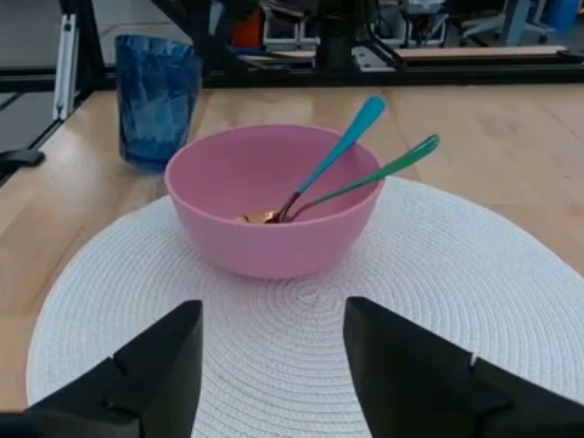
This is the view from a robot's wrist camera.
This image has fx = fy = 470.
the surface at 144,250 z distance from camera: 35.4 cm.
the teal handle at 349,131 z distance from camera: 36.1 cm.
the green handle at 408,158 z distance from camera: 30.1 cm.
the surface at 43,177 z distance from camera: 45.8 cm.
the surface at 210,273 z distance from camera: 33.8 cm.
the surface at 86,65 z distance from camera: 64.9 cm.
